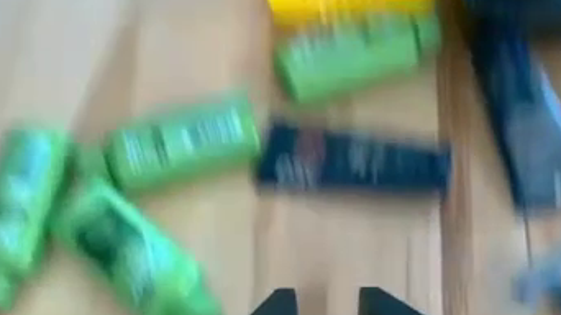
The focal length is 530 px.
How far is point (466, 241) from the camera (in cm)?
27.6
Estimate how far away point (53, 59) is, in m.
0.34
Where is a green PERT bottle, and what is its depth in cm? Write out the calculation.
Pixel: (104, 230)
Opposite edges: (117, 293), (169, 239)
Size in pixels = sqrt((169 - 117)^2 + (293 - 239)^2) = 75 px
Real size ≈ 3.5 cm
Distance = focal length * real size / size in pixels = 530 * 3.5 / 75 = 24.7 cm
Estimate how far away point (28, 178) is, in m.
0.27
